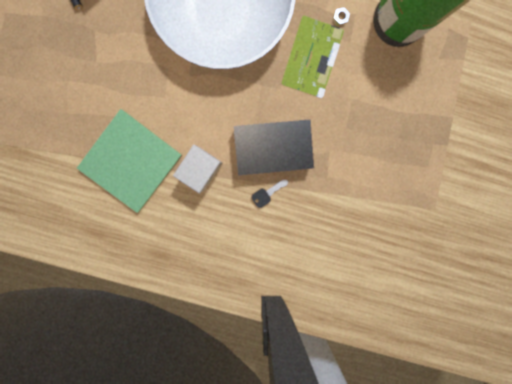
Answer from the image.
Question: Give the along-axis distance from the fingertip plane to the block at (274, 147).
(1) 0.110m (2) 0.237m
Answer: (2)

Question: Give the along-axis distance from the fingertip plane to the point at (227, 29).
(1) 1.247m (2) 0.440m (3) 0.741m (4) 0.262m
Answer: (4)

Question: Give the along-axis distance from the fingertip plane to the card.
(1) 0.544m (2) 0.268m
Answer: (2)

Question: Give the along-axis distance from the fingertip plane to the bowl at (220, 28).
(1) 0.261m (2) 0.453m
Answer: (1)

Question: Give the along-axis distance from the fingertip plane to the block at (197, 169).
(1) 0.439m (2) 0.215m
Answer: (2)

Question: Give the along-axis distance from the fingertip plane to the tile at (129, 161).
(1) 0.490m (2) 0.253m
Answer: (2)

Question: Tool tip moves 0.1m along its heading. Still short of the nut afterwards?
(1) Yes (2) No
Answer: (1)

